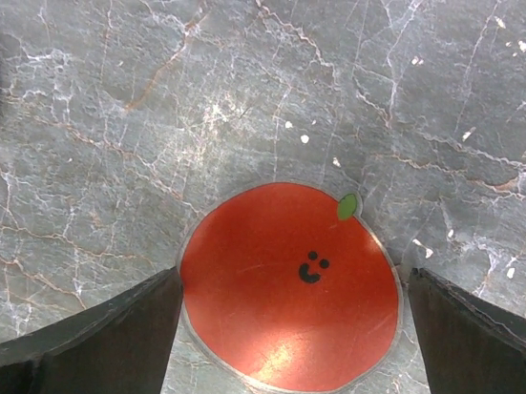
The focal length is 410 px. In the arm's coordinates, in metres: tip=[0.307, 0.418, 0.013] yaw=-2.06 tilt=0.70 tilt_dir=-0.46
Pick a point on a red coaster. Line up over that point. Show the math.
Red coaster: at (292, 290)
Spot straight below the gripper: (293, 276)
Error right in the picture ≈ 0.000 m
Error up in the picture ≈ -0.004 m
Picture right, in the arm's axes = (cos(yaw), sin(yaw)) = (cos(-2.06), sin(-2.06)) = (-0.470, -0.883)
Picture up, in the arm's axes = (-sin(yaw), cos(yaw)) = (0.883, -0.470)
Move = error right × picture right + error up × picture up = 0.000 × (-0.470, -0.883) + (-0.004) × (0.883, -0.470) = (-0.004, 0.002) m
Target = tip + move = (0.307, 0.418) + (-0.004, 0.002) = (0.303, 0.420) m
Length of the move = √((-0.004)² + 0.002²) = 0.004 m
Lined up before moving (within 0.02 m)? 0.004 < 0.02, so yes
